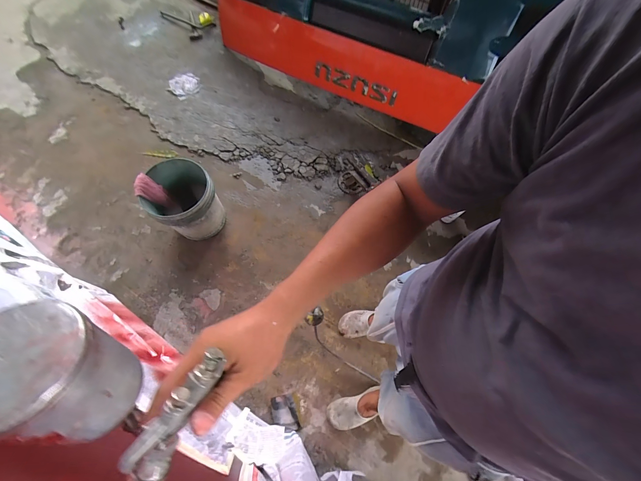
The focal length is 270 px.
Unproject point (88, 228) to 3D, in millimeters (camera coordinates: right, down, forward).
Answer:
(-1293, -65, 1520)

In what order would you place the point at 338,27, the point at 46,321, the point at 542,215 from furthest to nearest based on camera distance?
the point at 338,27, the point at 542,215, the point at 46,321

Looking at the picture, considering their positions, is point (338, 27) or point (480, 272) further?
point (338, 27)

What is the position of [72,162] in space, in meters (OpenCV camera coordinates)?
(-1.544, -0.484, 1.697)

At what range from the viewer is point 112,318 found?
93.7 centimetres

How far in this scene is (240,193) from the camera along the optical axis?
5.232ft

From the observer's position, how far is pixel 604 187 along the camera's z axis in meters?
0.170

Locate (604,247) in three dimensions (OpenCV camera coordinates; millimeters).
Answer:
(184, 4, 177)

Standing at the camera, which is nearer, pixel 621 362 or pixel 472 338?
pixel 621 362

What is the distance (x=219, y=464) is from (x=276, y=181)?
4.408 feet

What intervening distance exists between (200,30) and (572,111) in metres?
2.773

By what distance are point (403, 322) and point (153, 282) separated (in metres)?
1.361

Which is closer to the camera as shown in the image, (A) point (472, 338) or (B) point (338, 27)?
(A) point (472, 338)

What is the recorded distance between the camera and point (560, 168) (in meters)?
0.188

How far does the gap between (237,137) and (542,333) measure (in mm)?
1845

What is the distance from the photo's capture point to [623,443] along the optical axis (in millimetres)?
197

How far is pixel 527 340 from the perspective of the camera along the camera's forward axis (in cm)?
24.2

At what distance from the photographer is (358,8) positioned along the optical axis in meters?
1.565

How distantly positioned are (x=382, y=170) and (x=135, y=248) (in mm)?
1489

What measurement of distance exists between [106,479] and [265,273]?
105.1 cm

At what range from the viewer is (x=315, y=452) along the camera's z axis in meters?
1.155

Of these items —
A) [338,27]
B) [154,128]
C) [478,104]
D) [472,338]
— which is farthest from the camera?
[154,128]

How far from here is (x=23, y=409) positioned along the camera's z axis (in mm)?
146
